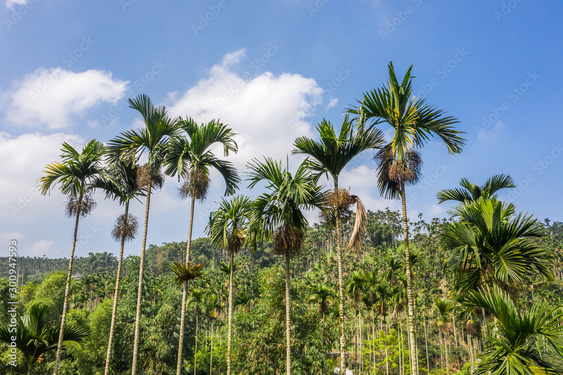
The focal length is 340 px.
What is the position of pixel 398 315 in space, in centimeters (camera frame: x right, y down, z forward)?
(1978, 2168, 5838)

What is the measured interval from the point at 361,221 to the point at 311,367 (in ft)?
45.7

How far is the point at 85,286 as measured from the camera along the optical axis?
2749 inches

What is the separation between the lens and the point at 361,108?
12109mm

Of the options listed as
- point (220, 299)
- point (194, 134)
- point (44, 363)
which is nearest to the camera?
point (194, 134)

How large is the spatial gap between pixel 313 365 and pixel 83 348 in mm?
19009

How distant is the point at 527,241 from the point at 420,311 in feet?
157

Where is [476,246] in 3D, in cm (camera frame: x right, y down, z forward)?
(558, 170, 986)

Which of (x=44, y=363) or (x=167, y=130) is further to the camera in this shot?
(x=44, y=363)

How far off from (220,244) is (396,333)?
32.9 metres

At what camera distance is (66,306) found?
52.7 ft

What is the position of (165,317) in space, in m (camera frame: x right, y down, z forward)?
(-10.46, 11.67, 31.02)

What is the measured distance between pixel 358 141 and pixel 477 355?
7.96m

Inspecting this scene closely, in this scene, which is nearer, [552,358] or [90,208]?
[552,358]

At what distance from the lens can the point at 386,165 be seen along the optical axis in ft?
39.7

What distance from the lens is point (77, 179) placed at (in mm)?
17359

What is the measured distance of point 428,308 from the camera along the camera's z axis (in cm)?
5653

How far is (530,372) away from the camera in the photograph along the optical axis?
606 cm

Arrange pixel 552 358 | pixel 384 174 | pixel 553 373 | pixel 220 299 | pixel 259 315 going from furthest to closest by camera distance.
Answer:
pixel 220 299, pixel 259 315, pixel 384 174, pixel 552 358, pixel 553 373

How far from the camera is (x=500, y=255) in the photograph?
31.0ft

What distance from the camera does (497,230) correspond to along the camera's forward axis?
9.52 metres

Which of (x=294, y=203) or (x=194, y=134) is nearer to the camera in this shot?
(x=294, y=203)

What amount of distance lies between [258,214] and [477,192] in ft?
29.8
